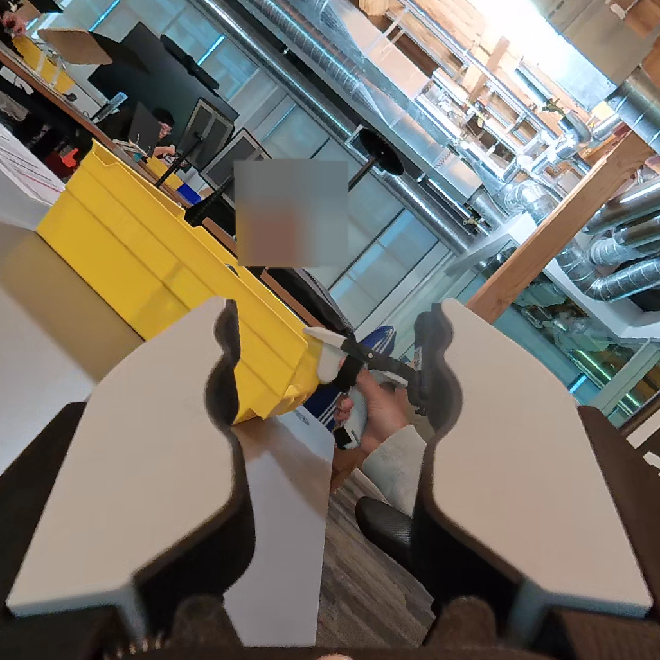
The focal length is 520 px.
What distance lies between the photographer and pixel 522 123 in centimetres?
457.7

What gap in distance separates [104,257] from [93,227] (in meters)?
0.031

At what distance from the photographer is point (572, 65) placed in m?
2.590

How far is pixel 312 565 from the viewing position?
1.150 ft

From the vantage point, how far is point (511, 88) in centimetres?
412.8

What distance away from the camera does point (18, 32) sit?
2767 mm

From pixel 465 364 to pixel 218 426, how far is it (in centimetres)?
4.8

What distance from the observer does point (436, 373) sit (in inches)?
3.96

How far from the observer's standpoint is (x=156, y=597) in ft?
0.211

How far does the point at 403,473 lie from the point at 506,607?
1.770 feet

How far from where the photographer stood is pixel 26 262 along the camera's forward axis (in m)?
0.416

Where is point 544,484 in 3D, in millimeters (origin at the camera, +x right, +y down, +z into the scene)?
(32, 23, 74)

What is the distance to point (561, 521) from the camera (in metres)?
0.069

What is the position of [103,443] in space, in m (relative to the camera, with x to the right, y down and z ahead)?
(-0.036, 0.018, 0.084)

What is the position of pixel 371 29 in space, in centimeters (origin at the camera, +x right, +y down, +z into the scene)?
(41.1, -275.0, 480.5)
